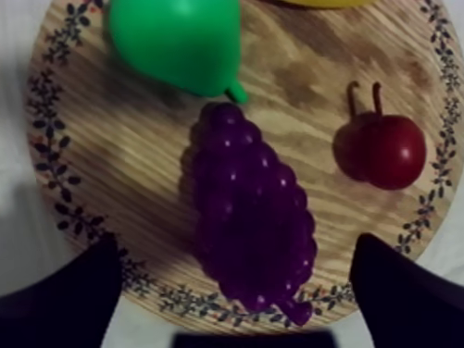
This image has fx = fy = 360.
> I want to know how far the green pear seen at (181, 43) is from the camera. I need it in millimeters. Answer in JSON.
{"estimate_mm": 161}
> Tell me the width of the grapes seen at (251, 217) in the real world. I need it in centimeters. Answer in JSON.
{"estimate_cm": 6.1}
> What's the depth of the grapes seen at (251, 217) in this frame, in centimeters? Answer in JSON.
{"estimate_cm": 18.4}
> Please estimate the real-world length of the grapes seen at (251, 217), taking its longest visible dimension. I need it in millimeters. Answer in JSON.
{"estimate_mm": 107}
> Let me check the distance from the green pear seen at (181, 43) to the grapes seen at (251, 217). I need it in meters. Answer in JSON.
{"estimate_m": 0.094}
